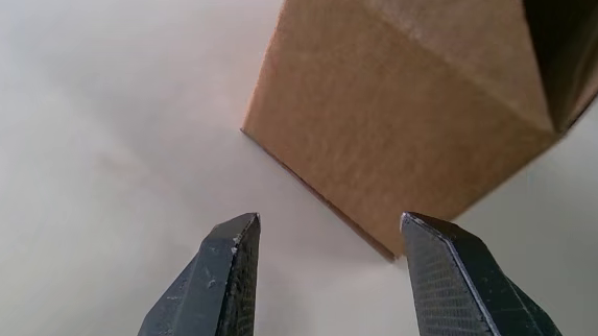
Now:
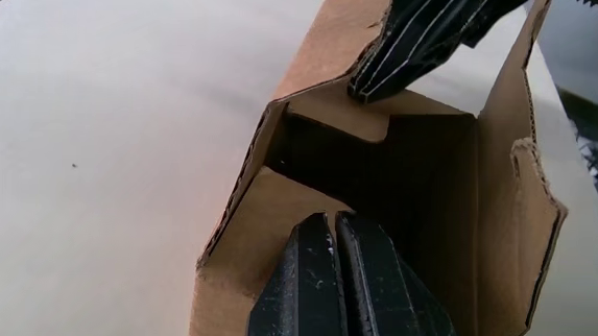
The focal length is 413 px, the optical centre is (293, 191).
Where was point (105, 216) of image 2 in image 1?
out of view
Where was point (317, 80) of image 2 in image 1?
out of view
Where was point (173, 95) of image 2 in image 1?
out of view
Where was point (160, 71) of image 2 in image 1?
out of view
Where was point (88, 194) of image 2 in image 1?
out of view
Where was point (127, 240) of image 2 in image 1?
[225, 20]
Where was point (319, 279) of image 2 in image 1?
on the gripper
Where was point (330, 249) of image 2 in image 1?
on the gripper
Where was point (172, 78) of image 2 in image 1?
out of view
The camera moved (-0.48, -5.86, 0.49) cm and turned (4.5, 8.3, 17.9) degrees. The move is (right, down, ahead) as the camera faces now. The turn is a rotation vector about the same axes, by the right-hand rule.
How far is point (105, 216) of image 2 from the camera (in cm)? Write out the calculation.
In image 1: out of view, so can't triangulate
Depth by eye: about 16.0 cm
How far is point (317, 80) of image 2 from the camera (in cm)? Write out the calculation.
In image 1: out of view, so can't triangulate
Depth by eye: about 10.1 cm
